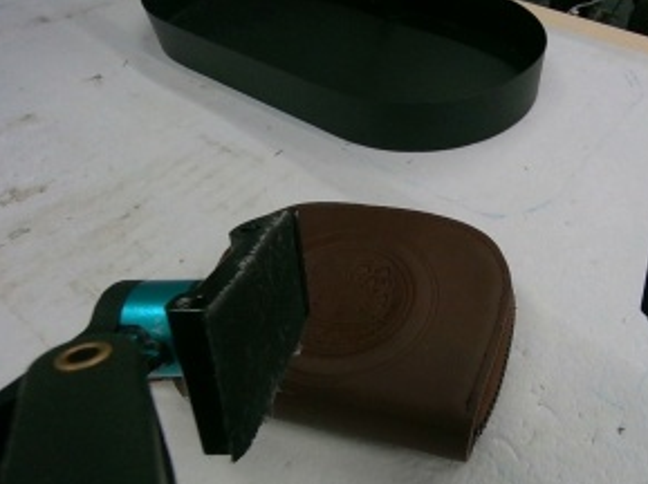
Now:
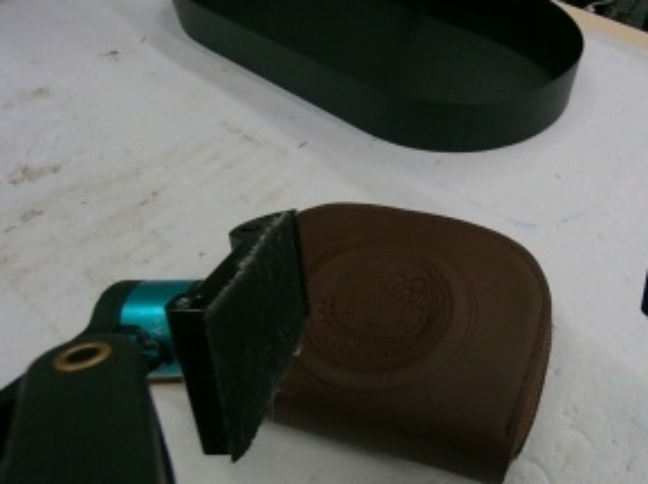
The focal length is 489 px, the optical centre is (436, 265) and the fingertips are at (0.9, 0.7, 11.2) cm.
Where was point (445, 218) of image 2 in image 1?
[412, 212]
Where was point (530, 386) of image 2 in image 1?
[490, 363]
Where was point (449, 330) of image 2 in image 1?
[411, 315]
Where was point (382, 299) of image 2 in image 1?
[348, 289]
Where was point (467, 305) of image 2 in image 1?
[430, 292]
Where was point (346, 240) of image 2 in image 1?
[316, 237]
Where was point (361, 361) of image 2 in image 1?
[326, 348]
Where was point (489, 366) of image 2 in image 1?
[451, 346]
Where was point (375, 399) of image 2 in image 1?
[340, 383]
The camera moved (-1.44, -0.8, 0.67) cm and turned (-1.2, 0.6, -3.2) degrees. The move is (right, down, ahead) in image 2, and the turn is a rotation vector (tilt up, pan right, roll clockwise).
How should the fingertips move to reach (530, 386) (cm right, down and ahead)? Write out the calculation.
In image 1: (490, 363)
Lens distortion: small
Corrected for the turn = (490, 363) rotated by (1.2, -0.6, 3.2) degrees = (479, 355)
Shift in x = 479 - 530 = -51 px
Pixels from centre = 479 - 436 = 43 px
Depth = (focal length * move right - pixels from centre * move ahead) / shift = (489 * (-1.44) - 43 * 0.67) / (-51) = (-704.16 - 28.81) / (-51) = -732.97 / (-51) = 14.4 cm
Right of the camera = (x - centre x) * depth / focal length = (530 - 436) * 14.4 / 489 = 2.8 cm
Down from the camera = (y - centre y) * depth / focal length = (386 - 265) * 14.4 / 489 = 3.6 cm
Offset = (right, down, depth) - fingertips = (2.8, 3.6, 14.4) - (0.9, 0.7, 11.2) = (1.9, 2.9, 3.2) cm
Between the fingers? no
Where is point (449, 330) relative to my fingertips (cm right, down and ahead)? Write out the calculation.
In image 1: (411, 315)
Lens distortion: small
Corrected for the turn = (411, 315) rotated by (1.2, -0.6, 3.2) degrees = (403, 303)
Shift in x = 403 - 449 = -46 px
Pixels from centre = 403 - 436 = -33 px
Depth = (focal length * move right - pixels from centre * move ahead) / shift = (489 * (-1.44) - (-33) * 0.67) / (-46) = (-704.16 - (-22.11)) / (-46) = -682.05 / (-46) = 14.8 cm
Right of the camera = (x - centre x) * depth / focal length = (449 - 436) * 14.8 / 489 = 0.4 cm
Down from the camera = (y - centre y) * depth / focal length = (330 - 265) * 14.8 / 489 = 2.0 cm
Offset = (right, down, depth) - fingertips = (0.4, 2.0, 14.8) - (0.9, 0.7, 11.2) = (-0.5, 1.3, 3.6) cm
Between the fingers? no
